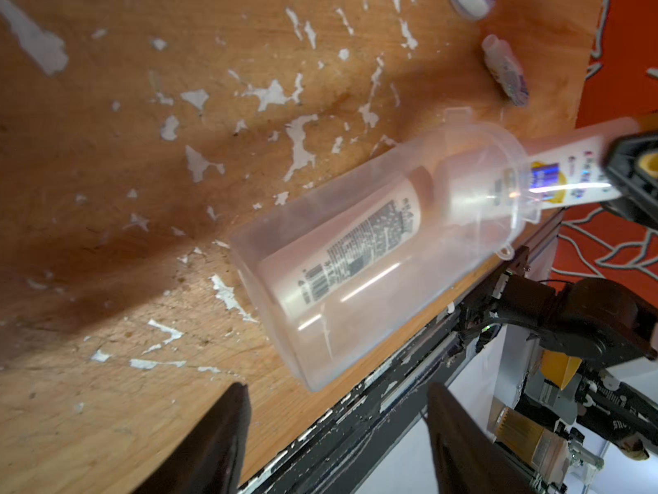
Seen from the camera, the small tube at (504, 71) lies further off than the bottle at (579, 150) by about 8.4 cm.
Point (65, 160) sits 9.4 cm from the camera.
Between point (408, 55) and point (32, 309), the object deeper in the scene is point (408, 55).
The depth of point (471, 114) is 23.9 cm.
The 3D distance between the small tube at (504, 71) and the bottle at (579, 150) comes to 12.6 cm.
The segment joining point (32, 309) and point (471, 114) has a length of 29.8 cm.
